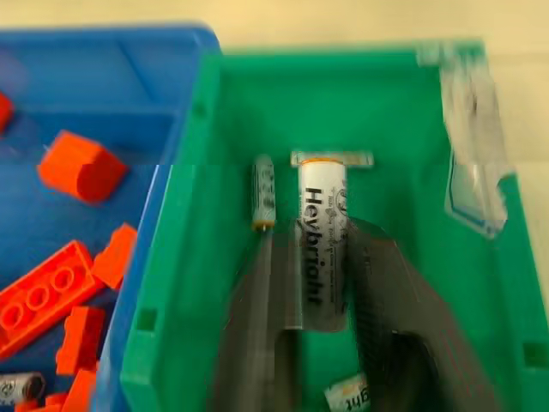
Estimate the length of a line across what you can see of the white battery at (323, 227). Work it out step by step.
Physical size ≈ 4.6 cm
Endpoints: (323, 158), (323, 330)
Size in the image = 330 − 158 = 172 px
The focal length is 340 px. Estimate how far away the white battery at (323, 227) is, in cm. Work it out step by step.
Distance from the camera = focal length × physical size / size in the image = 340 × 4.6 / 172 = 9.1 cm
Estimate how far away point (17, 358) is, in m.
0.185
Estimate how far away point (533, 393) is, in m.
0.091
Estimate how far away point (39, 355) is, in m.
0.185
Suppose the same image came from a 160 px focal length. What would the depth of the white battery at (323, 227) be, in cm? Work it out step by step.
Distance from the camera = focal length × physical size / size in the image = 160 × 4.6 / 172 = 4.3 cm
